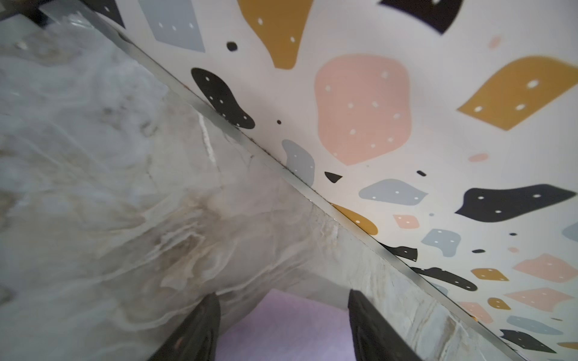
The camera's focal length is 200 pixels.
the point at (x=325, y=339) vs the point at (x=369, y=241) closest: The point at (x=325, y=339).
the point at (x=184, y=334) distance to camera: 68 millimetres.
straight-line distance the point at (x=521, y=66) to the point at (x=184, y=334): 147 millimetres.
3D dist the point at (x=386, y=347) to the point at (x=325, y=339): 71 millimetres.
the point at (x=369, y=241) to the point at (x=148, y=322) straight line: 156 millimetres.
